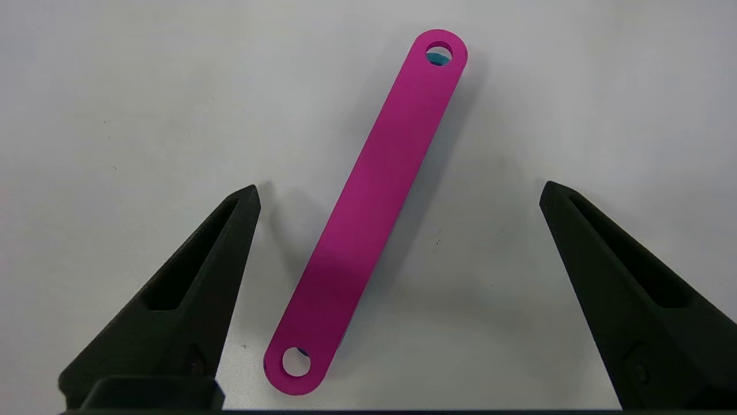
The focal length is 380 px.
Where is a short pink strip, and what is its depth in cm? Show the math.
Pixel: (368, 214)
Opposite edges: (282, 392), (450, 32)
Apparent span = √((450 - 282)² + (392 - 32)²) = 397 px
Physical span ≈ 13.2 cm
Depth = focal length · physical span / apparent span = 380 · 13.2 / 397 = 12.6 cm
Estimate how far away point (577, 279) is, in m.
0.103
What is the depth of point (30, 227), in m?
0.136
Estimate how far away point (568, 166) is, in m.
0.137
